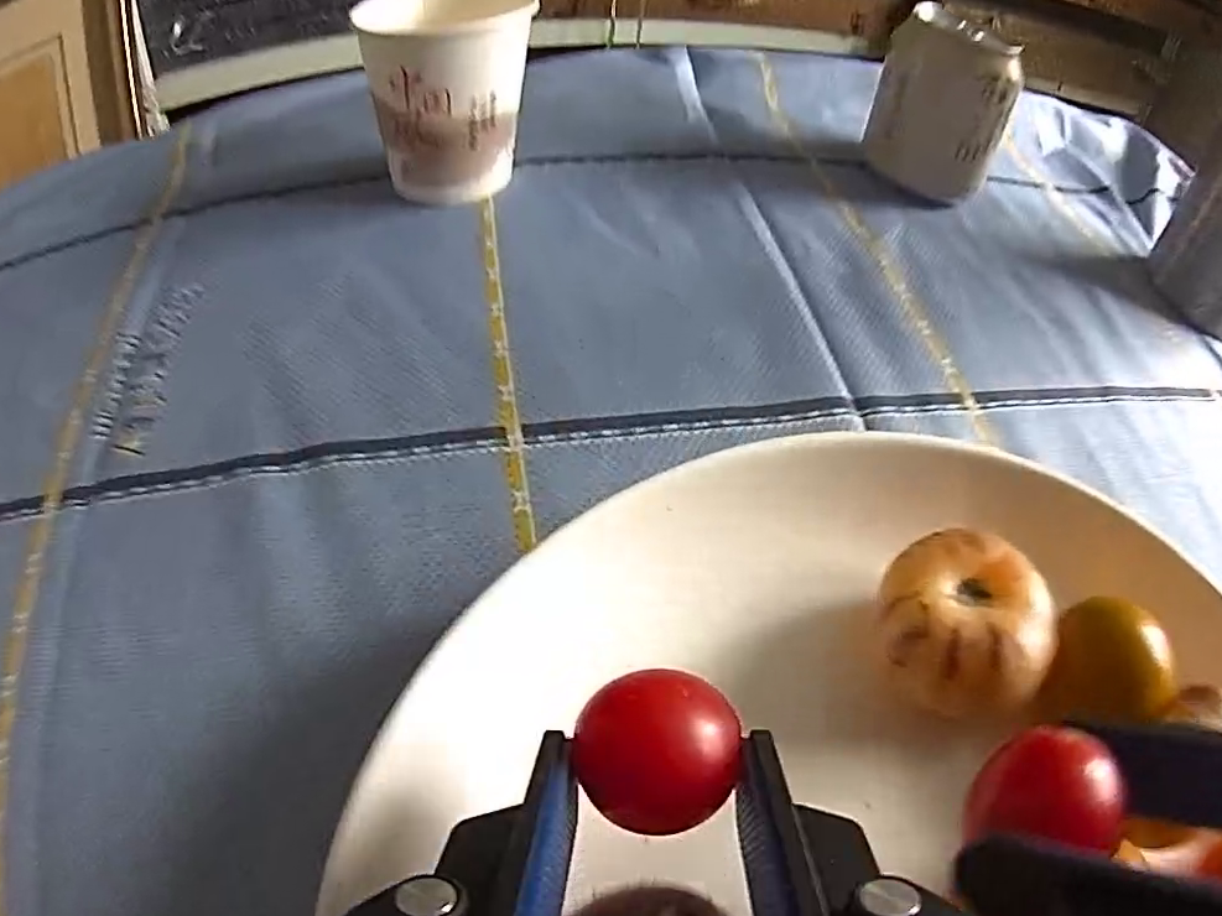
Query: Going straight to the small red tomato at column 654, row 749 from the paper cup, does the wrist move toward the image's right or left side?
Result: right
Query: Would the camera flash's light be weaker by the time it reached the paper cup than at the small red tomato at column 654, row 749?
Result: yes
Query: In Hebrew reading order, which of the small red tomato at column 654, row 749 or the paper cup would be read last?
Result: the paper cup
